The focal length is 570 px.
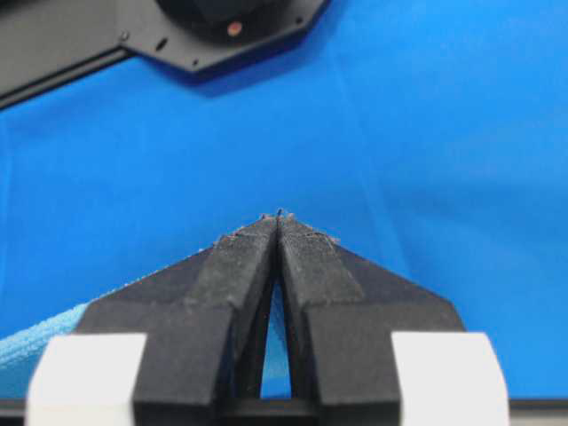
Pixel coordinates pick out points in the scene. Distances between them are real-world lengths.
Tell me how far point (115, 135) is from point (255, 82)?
3.63 inches

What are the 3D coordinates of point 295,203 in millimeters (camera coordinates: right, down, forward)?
(11, -3, 289)

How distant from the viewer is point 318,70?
0.323 metres

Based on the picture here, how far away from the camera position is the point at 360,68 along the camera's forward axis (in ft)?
1.033

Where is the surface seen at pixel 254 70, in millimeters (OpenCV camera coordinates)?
(-12, -83, 337)

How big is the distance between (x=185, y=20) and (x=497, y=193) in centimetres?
21.5

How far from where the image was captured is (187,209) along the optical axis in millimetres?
307

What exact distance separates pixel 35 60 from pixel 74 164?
0.338 ft

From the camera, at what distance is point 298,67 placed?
32.8cm

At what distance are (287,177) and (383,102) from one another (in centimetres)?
6.5

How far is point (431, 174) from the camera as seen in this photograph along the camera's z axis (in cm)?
27.4

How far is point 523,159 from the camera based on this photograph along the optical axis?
26.4 cm

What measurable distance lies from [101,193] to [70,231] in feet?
0.090

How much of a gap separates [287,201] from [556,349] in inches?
5.47

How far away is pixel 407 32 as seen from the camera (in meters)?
0.317

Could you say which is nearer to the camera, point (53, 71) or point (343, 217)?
point (343, 217)

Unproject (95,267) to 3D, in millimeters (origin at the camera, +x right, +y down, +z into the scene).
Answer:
(-97, 32, 308)

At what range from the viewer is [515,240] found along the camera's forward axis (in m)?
0.249

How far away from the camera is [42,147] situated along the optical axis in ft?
1.185
